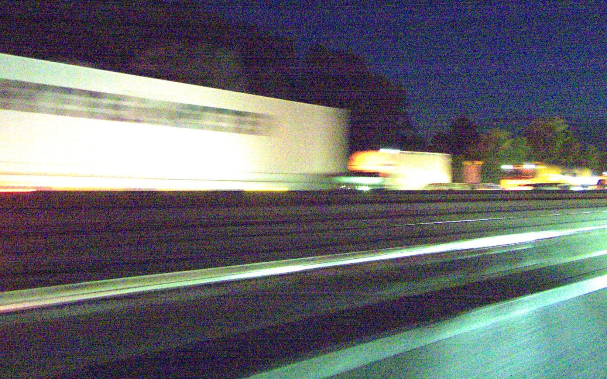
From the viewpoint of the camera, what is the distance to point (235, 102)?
11.5 metres

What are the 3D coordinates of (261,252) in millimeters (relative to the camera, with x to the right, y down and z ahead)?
(-489, 699, 4173)

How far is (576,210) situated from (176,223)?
29.5 feet

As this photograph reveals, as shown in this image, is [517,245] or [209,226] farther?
[517,245]

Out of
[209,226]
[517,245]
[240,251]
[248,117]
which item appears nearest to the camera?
[209,226]

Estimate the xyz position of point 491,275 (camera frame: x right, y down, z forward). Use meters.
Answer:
(2.93, 1.29, 5.82)

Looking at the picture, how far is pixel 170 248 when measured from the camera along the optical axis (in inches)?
138

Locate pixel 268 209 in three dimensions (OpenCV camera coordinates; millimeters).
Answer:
(-406, 214, 4161)

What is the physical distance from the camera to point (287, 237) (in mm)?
4328

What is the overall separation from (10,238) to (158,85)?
8.23 metres

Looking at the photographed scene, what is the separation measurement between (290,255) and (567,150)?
76.9 meters

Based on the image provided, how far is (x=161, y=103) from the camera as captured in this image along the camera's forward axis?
10299 millimetres

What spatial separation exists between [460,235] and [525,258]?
1683mm

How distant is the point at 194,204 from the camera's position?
386 centimetres

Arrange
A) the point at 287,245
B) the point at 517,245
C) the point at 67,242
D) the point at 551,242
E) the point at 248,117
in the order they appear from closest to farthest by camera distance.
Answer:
1. the point at 67,242
2. the point at 287,245
3. the point at 517,245
4. the point at 551,242
5. the point at 248,117

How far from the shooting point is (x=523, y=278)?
19.3ft

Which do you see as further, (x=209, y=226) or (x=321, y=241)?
(x=321, y=241)

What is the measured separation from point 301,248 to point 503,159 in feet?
192

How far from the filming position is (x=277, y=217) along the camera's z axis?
4253 mm

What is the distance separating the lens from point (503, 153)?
54052 mm

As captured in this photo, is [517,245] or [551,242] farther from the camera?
[551,242]

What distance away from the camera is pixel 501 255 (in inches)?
271

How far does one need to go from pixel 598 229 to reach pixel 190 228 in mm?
11449
